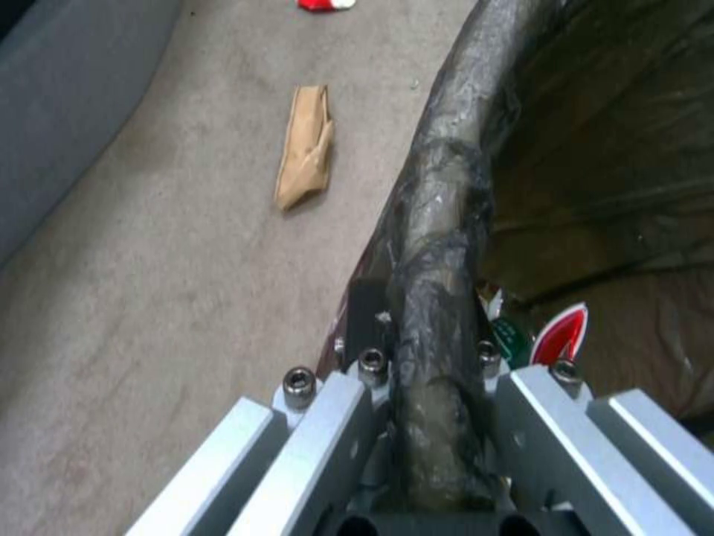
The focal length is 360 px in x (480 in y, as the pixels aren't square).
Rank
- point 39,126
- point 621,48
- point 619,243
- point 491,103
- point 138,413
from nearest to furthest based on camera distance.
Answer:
1. point 491,103
2. point 621,48
3. point 619,243
4. point 138,413
5. point 39,126

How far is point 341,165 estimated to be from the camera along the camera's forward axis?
2.117 ft

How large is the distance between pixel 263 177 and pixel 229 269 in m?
0.148

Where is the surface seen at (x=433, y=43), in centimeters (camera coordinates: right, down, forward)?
(16.8, -37.6, 79.4)

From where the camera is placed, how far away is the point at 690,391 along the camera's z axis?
10.63 inches

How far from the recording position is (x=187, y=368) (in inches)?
19.42

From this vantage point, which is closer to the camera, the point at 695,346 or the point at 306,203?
the point at 695,346

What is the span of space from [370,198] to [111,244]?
421 millimetres

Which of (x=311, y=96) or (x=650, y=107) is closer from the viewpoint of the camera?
(x=650, y=107)

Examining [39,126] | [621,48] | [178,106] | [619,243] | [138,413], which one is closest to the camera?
[621,48]

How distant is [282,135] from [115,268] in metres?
0.326

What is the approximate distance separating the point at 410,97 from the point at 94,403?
0.644 m

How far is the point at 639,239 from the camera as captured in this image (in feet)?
0.862

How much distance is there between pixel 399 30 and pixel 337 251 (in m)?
0.476

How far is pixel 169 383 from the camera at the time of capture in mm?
486

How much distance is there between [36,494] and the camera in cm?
42.7

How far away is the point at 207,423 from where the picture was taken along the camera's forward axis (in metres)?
0.464

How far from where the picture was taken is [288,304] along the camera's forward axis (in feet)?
1.733

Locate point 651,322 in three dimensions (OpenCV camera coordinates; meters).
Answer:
(0.233, 0.030, 0.285)

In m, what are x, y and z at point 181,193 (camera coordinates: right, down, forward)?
(-0.303, -0.101, 0.626)

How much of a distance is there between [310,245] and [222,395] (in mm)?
209

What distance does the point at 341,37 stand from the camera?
0.808 meters

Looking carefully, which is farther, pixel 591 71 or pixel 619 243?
pixel 619 243
